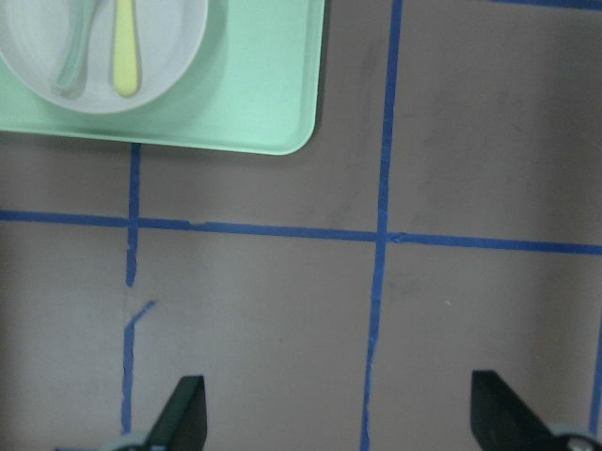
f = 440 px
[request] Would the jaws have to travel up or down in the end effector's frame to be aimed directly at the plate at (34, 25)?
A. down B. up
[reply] B
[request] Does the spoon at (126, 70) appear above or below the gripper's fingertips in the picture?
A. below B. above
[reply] B
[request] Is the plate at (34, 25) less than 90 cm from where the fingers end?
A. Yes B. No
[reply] A
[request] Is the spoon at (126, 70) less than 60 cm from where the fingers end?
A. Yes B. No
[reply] A
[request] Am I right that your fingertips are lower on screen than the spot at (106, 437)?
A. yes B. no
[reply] B
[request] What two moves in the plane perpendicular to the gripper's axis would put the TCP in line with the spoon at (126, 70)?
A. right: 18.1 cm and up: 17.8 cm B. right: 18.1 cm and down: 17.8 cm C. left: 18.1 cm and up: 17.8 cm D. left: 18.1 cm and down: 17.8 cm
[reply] C
